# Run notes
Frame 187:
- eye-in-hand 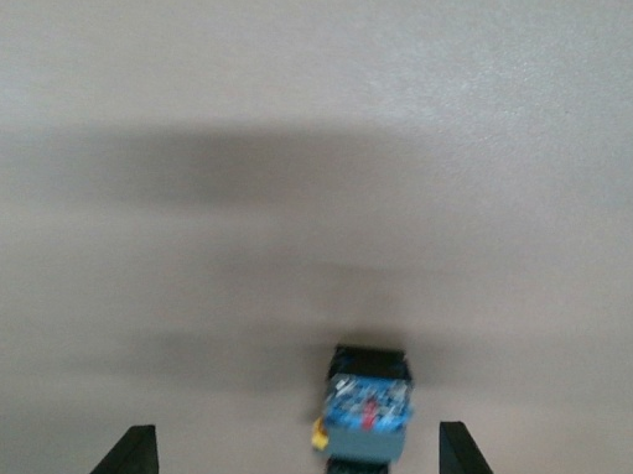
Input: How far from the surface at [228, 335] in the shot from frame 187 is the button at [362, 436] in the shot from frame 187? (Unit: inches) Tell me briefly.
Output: Looks like 2.9 in.
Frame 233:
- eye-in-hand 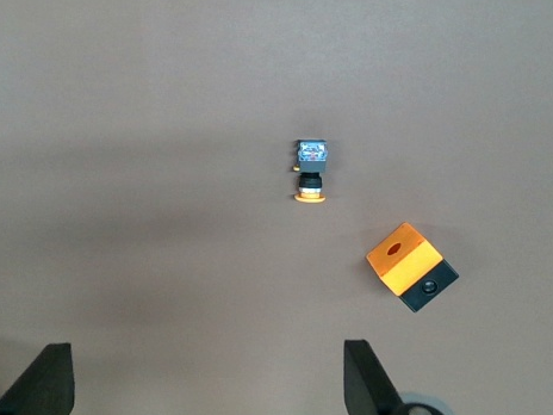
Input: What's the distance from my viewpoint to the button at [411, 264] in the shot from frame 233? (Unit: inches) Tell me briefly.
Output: Roughly 22.3 in from the viewpoint.
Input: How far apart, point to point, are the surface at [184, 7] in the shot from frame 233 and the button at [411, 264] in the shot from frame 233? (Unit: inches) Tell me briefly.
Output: It comes to 16.2 in.
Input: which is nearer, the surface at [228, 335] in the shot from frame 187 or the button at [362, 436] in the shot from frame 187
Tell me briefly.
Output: The button at [362, 436] in the shot from frame 187 is closer.
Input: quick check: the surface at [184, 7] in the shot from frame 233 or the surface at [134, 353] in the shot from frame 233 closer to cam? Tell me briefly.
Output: the surface at [184, 7] in the shot from frame 233
